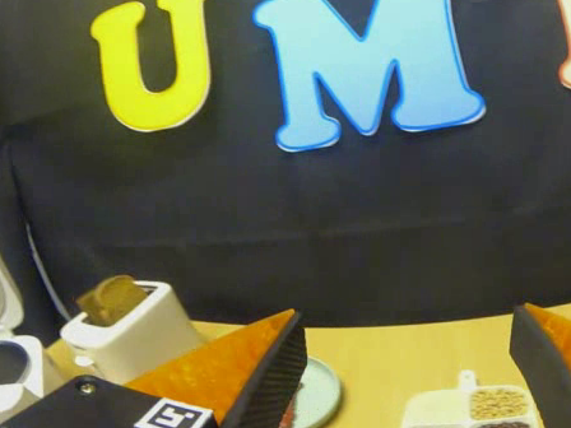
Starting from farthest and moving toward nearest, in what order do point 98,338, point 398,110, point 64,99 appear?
point 64,99 → point 398,110 → point 98,338

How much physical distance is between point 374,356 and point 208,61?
611mm

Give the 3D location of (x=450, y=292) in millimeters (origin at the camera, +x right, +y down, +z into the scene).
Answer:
(269, 160, 647)

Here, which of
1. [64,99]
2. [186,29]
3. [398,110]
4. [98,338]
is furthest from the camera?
[64,99]

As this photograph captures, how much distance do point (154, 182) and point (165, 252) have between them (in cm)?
16.4

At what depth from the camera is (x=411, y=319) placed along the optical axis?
689 millimetres

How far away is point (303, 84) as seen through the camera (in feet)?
2.062

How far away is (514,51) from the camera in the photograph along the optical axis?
0.495 meters

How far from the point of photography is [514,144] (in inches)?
21.16

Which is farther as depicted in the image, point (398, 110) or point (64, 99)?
point (64, 99)

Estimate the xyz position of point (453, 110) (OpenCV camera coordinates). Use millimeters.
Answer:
(250, -176, 558)

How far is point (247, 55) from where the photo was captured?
0.647 metres

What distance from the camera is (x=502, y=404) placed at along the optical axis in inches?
15.23

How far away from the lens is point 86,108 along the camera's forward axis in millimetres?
804

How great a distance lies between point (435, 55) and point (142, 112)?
555mm

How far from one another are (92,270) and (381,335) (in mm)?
708

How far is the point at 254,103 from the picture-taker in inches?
26.28

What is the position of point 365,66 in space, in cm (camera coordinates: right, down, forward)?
(11.7, -25.7, 58.6)

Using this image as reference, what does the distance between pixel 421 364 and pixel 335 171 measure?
364mm

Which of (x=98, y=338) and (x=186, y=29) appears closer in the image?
(x=98, y=338)

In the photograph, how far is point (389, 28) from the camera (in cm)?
55.5

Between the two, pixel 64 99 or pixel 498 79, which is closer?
pixel 498 79

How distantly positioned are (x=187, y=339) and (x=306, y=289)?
0.240 metres
